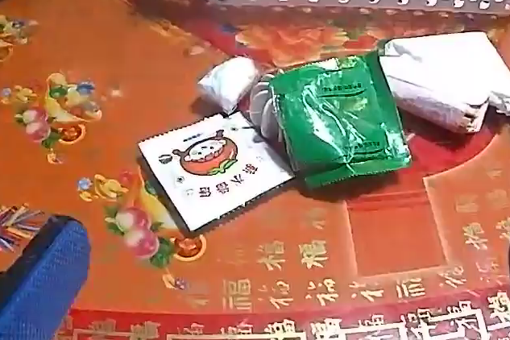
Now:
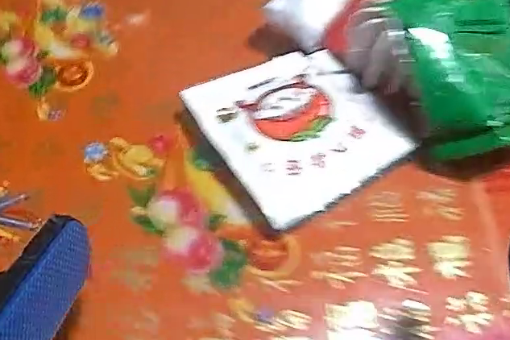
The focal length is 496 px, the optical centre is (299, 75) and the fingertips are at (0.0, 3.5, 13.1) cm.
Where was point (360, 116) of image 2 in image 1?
[254, 158]
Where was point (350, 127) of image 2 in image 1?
[246, 165]
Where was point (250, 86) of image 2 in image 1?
[185, 139]
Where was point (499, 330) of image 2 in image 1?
[343, 306]
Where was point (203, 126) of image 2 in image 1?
[151, 167]
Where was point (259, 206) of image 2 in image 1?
[182, 217]
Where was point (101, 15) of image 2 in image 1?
[91, 90]
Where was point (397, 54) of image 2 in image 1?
[276, 115]
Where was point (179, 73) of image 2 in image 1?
[142, 130]
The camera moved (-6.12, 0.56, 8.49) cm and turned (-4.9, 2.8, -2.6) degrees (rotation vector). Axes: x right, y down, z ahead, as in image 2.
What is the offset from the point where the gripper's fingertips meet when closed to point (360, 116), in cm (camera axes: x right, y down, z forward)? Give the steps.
Same point in image 1: (254, 158)
Lens distortion: small
With the camera's turn undone = (254, 158) rotated by (4.9, -2.8, 2.6) degrees = (227, 113)
Parallax in x = 227 - 360 = -133 px
Pixels from centre = 227 - 299 = -72 px
Depth = (focal length · move right - pixels from centre · move ahead) / parallax = (496 · (-6.12) - (-72) · 8.49) / (-133) = (-3035.52 - (-611.28)) / (-133) = -2424.24 / (-133) = 18.2 cm
Right of the camera = (x - centre x) · depth / focal length = (360 - 299) · 18.2 / 496 = 2.2 cm
Down from the camera = (y - centre y) · depth / focal length = (116 - 75) · 18.2 / 496 = 1.5 cm
Offset = (right, down, depth) - fingertips = (2.2, 1.5, 18.2) - (0.0, 3.5, 13.1) = (2.2, -2.0, 5.1) cm
Between the fingers? no
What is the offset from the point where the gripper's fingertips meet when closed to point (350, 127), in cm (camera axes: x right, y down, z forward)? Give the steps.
Same point in image 1: (246, 165)
Lens distortion: small
With the camera's turn undone = (246, 165) rotated by (4.9, -2.8, 2.6) degrees = (219, 119)
Parallax in x = 219 - 350 = -131 px
Pixels from centre = 219 - 299 = -80 px
Depth = (focal length · move right - pixels from centre · move ahead) / parallax = (496 · (-6.12) - (-80) · 8.49) / (-131) = (-3035.52 - (-679.2)) / (-131) = -2356.32 / (-131) = 18.0 cm
Right of the camera = (x - centre x) · depth / focal length = (350 - 299) · 18.0 / 496 = 1.9 cm
Down from the camera = (y - centre y) · depth / focal length = (127 - 75) · 18.0 / 496 = 1.9 cm
Offset = (right, down, depth) - fingertips = (1.9, 1.9, 18.0) - (0.0, 3.5, 13.1) = (1.9, -1.6, 4.9) cm
Between the fingers? no
